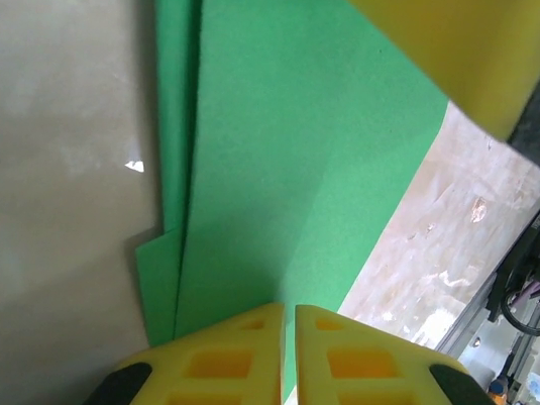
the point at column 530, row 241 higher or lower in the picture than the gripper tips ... Higher.
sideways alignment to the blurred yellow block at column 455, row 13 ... Right: 0.016 m.
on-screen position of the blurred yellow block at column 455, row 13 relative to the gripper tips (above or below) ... Above.
